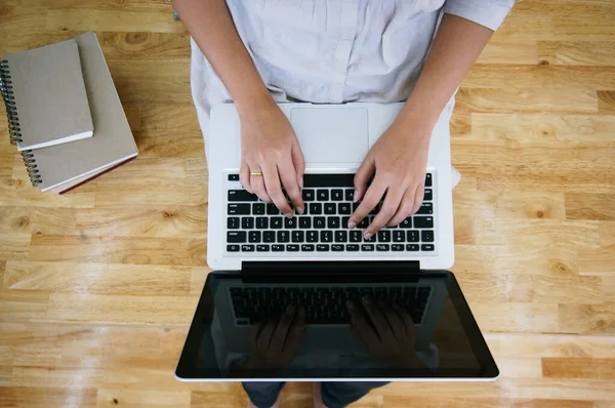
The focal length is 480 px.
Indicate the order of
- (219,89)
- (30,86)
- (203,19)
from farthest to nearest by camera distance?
(30,86)
(219,89)
(203,19)

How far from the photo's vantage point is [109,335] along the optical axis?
1209mm

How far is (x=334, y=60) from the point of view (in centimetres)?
72

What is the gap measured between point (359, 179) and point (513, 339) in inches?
29.7

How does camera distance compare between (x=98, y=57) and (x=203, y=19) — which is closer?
(x=203, y=19)

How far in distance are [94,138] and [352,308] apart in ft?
2.68

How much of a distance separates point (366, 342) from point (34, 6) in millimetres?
1347

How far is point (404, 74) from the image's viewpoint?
773 millimetres

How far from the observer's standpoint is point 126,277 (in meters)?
1.23

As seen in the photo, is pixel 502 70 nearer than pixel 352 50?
No

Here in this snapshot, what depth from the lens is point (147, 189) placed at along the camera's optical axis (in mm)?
1266

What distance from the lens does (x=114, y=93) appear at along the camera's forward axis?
1199 mm

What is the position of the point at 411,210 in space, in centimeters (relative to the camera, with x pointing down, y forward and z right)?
(1, 72, 16)

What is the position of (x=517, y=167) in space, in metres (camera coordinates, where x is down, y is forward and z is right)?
(-0.10, 1.27, 0.56)

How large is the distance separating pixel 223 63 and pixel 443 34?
1.07 ft

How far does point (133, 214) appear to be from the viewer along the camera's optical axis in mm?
1253

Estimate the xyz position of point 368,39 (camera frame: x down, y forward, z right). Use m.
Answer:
(-0.24, 0.69, 0.09)

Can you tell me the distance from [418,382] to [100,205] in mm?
943

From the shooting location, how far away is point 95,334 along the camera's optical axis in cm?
121

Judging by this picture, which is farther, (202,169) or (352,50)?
(202,169)

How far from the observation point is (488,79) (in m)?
1.32

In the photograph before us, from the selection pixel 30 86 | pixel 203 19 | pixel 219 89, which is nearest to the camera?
pixel 203 19

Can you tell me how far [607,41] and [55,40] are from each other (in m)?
1.56
